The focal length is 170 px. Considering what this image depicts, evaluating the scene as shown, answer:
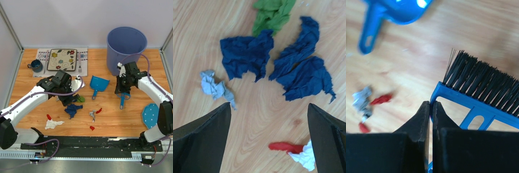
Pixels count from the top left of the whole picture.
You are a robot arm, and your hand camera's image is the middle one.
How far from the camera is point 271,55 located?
0.820ft

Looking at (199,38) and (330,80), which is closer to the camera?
(330,80)

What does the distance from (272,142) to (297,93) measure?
0.122 meters

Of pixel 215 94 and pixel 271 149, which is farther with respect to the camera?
pixel 271 149

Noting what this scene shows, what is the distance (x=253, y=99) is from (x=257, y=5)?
0.473 feet

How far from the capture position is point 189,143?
2.94 inches

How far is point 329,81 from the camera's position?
23.0 centimetres

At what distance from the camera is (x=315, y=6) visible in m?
0.215

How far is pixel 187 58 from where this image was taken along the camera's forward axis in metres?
0.278

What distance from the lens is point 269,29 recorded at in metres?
0.220

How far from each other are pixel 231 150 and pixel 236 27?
0.237m

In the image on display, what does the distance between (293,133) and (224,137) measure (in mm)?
195

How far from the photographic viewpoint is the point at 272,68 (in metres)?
0.258

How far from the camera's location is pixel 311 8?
0.217 meters

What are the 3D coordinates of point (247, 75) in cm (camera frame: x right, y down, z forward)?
(-1.9, -1.7, 27.0)

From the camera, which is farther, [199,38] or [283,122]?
[283,122]

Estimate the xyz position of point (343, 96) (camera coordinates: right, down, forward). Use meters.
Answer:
(0.132, 0.016, 0.254)
